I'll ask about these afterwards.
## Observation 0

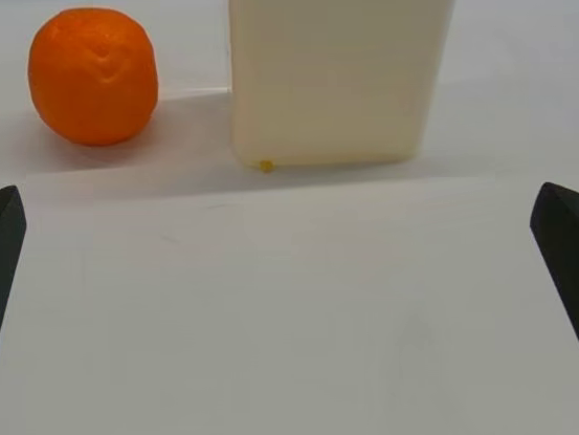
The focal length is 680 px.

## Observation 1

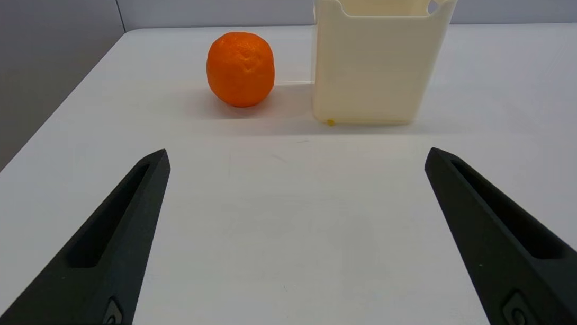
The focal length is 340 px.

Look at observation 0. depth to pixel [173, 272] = 12.5 inches
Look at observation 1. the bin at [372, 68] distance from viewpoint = 12.6 inches
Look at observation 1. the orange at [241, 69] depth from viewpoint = 13.5 inches
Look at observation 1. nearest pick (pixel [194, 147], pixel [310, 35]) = Pixel [194, 147]
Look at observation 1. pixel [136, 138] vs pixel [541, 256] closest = Pixel [541, 256]
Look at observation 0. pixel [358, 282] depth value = 12.5 inches
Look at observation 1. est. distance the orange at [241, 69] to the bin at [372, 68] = 5.0 inches
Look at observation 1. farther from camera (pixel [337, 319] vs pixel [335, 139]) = Pixel [335, 139]
